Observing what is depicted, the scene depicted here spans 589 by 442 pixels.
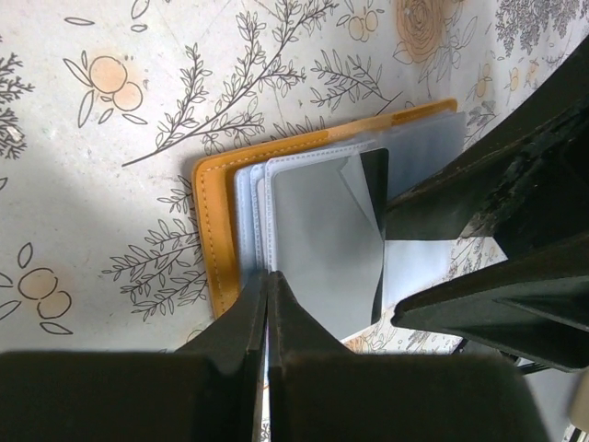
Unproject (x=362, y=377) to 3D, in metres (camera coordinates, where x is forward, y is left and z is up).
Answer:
(0.032, -0.005, -0.013)

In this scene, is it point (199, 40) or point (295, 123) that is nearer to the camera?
point (199, 40)

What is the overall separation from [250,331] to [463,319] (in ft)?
0.309

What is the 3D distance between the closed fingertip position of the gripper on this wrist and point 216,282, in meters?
0.020

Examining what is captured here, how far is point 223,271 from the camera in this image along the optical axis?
0.140 m

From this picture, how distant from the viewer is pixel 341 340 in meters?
0.182

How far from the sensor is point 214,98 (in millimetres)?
129

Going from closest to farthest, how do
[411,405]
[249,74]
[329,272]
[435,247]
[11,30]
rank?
[411,405]
[11,30]
[249,74]
[329,272]
[435,247]

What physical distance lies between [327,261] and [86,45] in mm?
111

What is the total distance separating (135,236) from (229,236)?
0.032 meters

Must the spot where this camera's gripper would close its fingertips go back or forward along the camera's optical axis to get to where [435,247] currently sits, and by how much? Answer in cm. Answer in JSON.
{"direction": "forward", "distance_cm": 8.0}

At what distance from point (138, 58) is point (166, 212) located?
4.6 centimetres

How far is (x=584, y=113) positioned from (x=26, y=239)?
19.5 centimetres

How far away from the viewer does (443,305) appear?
5.47 inches

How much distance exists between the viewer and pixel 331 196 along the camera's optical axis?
153mm

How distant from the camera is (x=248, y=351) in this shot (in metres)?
0.075

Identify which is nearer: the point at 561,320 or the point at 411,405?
the point at 411,405

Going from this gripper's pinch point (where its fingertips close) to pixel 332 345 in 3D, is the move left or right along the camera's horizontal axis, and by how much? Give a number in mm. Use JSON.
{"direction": "right", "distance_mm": 18}

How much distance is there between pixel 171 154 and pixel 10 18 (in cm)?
5.1

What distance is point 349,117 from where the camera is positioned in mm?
173

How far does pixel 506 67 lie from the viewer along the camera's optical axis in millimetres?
263

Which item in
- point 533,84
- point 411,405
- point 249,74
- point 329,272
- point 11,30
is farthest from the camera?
point 533,84

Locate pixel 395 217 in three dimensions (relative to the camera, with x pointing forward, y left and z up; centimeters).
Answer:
(17.4, -4.3, 0.1)

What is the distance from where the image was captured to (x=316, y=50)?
154 millimetres

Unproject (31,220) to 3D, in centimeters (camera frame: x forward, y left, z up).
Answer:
(10.1, 7.0, 0.0)

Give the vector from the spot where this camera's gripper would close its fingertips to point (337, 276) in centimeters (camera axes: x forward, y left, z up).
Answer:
(1.9, -2.8, -0.3)

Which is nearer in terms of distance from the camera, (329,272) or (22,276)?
(22,276)
